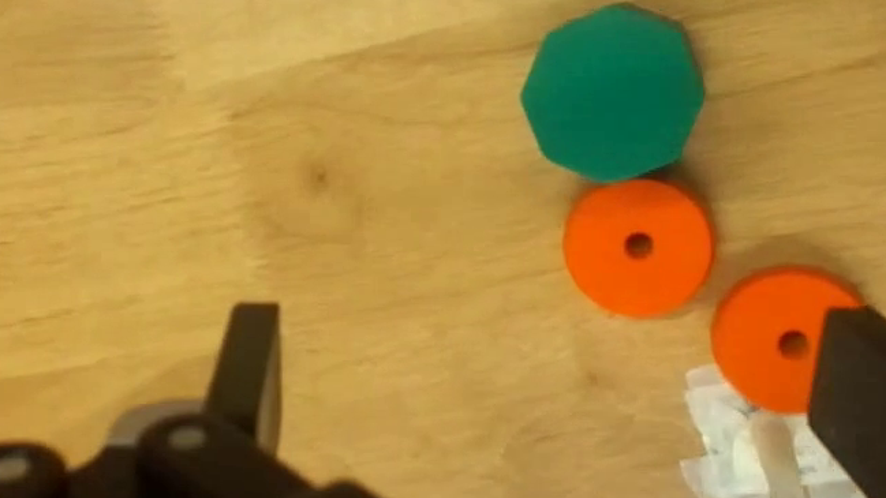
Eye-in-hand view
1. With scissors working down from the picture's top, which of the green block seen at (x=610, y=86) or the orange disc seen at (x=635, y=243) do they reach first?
The green block.
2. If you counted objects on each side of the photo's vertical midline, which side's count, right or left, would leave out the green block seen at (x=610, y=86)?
Left.
